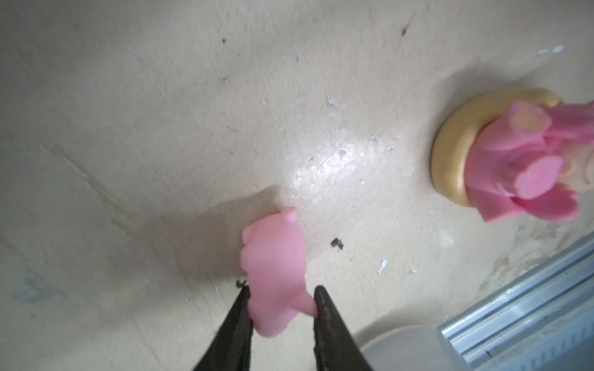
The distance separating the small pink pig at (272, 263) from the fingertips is 2.8 centimeters.
